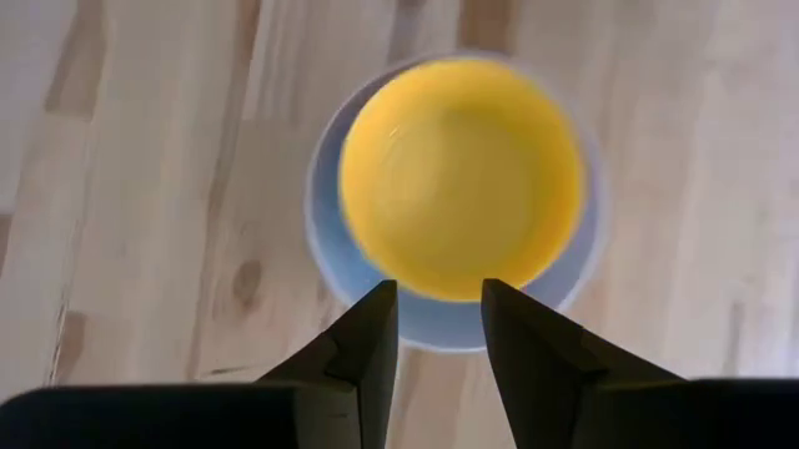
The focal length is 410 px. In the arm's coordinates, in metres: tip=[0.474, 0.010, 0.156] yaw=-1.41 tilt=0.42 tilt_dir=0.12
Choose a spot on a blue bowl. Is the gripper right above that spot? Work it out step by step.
Blue bowl: at (440, 324)
Going straight down, the gripper lands at: (423, 272)
Gap right in the image ~ 0.010 m
Gap up in the image ~ -0.029 m
Image right, in the arm's axes = (cos(yaw), sin(yaw)) = (cos(-1.41), sin(-1.41)) = (0.160, -0.987)
Image up, in the arm's axes = (-sin(yaw), cos(yaw)) = (0.987, 0.160)
Move = gap right * image right + gap up * image up = 0.010 * (0.160, -0.987) + (-0.029) * (0.987, 0.160) = (-0.027, -0.015) m
Target = tip + move = (0.474, 0.010) + (-0.027, -0.015) = (0.447, -0.005) m
Distance to move = sqrt((-0.027)**2 + (-0.015)**2) = 0.031 m
Lined up (within 0.02 m)? 0.031 >= 0.02, so no
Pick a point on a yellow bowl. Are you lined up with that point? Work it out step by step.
Yellow bowl: at (462, 176)
Going straight down, the gripper lands at: (423, 272)
Gap right in the image ~ 0.025 m
Gap up in the image ~ 0.053 m
Image right, in the arm's axes = (cos(yaw), sin(yaw)) = (cos(-1.41), sin(-1.41)) = (0.160, -0.987)
Image up, in the arm's axes = (-sin(yaw), cos(yaw)) = (0.987, 0.160)
Move = gap right * image right + gap up * image up = 0.025 * (0.160, -0.987) + 0.053 * (0.987, 0.160) = (0.056, -0.016) m
Target = tip + move = (0.474, 0.010) + (0.056, -0.016) = (0.530, -0.006) m
Distance to move = sqrt(0.056**2 + (-0.016)**2) = 0.058 m
Lined up (within 0.02 m)? 0.058 >= 0.02, so no
